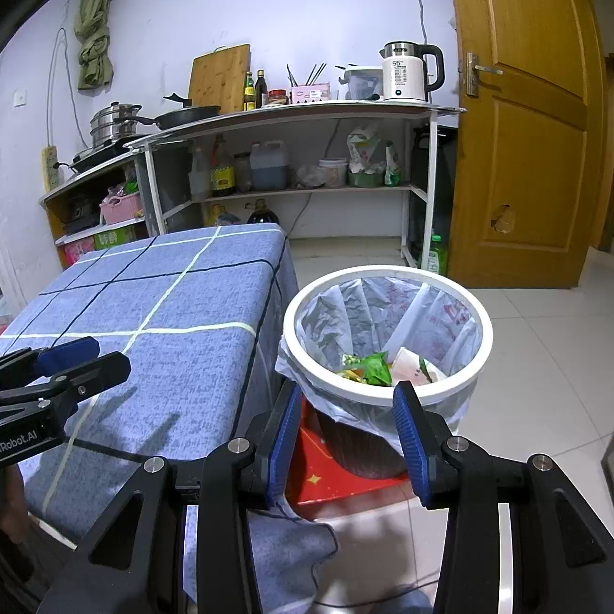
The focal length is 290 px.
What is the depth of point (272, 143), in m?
1.030
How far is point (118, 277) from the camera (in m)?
0.405
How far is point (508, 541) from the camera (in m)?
0.398
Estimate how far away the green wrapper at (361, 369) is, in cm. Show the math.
Actual size ≈ 7.1 cm
Endpoints: (341, 369), (390, 369)
Size in the image = 390 − 341 = 49 px
Depth = focal length × actual size ÷ size in the image = 290 × 7.1 ÷ 49 = 42.0 cm
